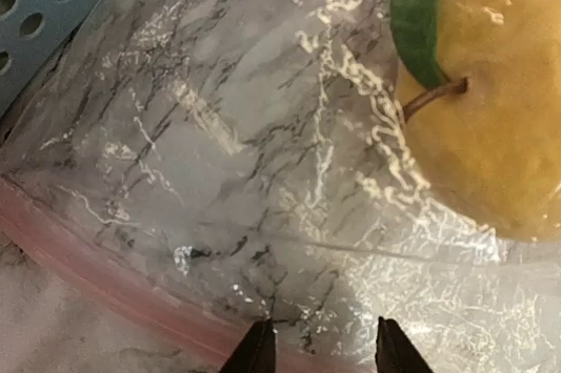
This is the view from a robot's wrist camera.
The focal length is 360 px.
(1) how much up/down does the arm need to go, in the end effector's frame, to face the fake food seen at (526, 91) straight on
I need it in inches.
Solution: 2.8 in up
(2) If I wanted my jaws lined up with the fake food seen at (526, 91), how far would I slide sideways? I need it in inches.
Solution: 1.6 in to the right
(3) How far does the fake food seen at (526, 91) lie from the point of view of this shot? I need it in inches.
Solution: approximately 2.6 in
